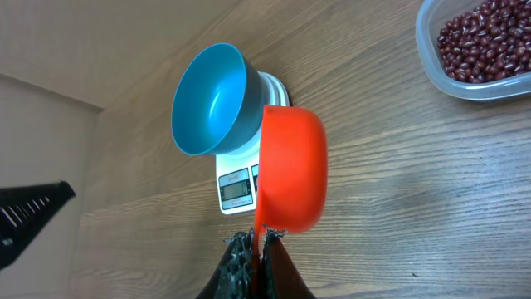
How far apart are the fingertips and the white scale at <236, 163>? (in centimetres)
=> Looks like 33 centimetres.
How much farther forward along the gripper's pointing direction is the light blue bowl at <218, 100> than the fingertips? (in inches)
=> Approximately 15 inches.
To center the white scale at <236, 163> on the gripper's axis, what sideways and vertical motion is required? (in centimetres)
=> The sideways and vertical offset from the gripper's axis to the white scale at <236, 163> is 4 centimetres to the left and 13 centimetres down.
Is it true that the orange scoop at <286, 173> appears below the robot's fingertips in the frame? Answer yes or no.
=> No.
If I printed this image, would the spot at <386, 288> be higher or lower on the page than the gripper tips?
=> In the image, the spot at <386, 288> appears lower than the gripper tips.
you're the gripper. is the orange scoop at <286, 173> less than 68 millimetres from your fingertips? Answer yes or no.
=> Yes
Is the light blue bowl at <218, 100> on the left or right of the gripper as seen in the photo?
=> My answer: left.
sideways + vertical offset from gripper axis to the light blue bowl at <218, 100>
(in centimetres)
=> Shift 8 centimetres to the left and 5 centimetres down.
